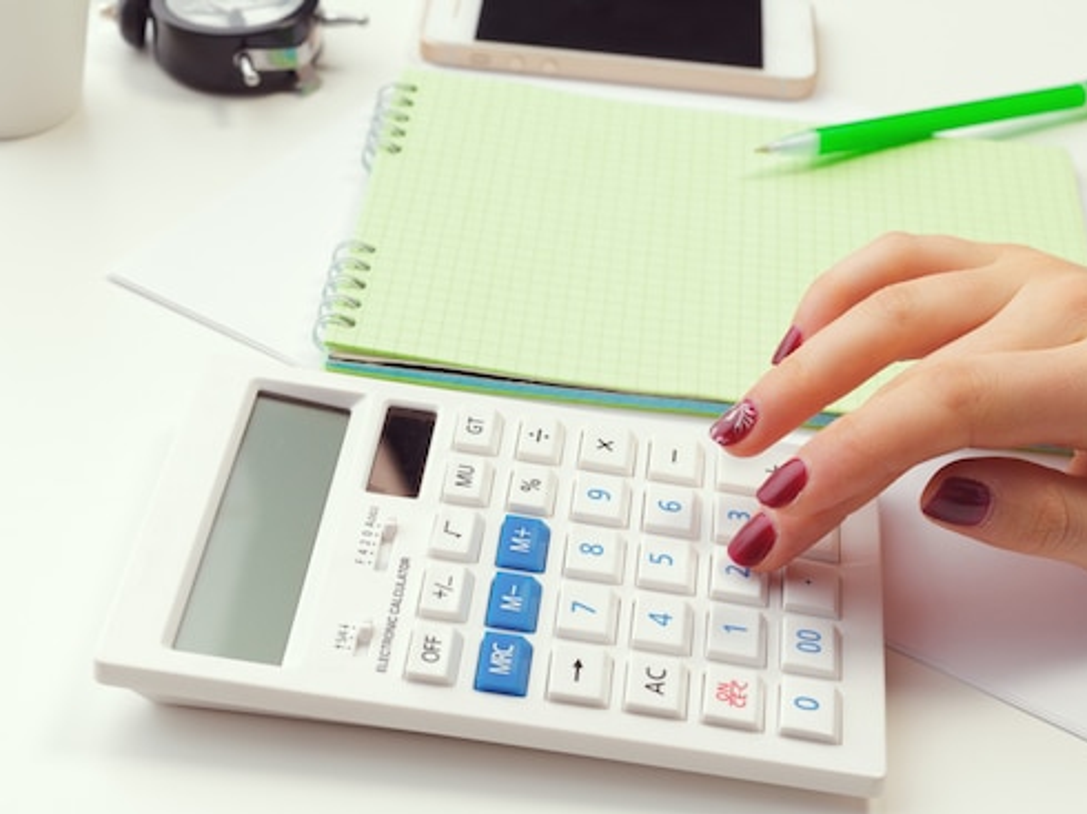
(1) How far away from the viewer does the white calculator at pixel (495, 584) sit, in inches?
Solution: 21.5 inches
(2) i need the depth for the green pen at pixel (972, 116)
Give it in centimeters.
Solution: 72.2 centimeters
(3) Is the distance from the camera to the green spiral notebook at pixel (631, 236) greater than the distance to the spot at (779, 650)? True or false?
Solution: True
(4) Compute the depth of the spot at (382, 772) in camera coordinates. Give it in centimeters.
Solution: 53.0 centimeters
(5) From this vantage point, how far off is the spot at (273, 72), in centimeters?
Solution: 70.3 centimeters
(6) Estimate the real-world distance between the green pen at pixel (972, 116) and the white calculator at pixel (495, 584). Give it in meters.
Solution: 0.263 meters
